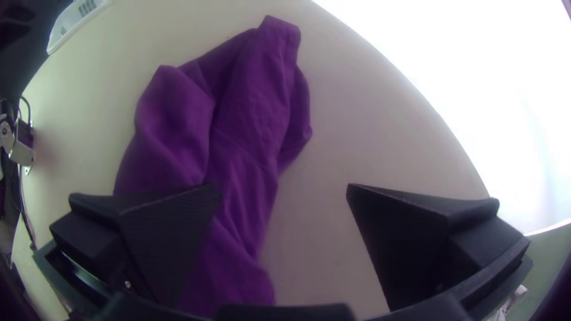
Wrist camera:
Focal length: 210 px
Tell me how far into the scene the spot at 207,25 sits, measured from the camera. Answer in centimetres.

Approximately 29 centimeters.

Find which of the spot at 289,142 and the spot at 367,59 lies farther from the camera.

The spot at 367,59.

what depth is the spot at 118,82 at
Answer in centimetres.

Approximately 23 centimeters.

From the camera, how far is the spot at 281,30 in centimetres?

Approximately 19 centimeters.

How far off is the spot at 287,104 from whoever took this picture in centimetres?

Approximately 19 centimeters.

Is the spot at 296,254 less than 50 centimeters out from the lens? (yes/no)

Yes.

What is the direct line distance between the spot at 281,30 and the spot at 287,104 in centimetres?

Approximately 8 centimeters.

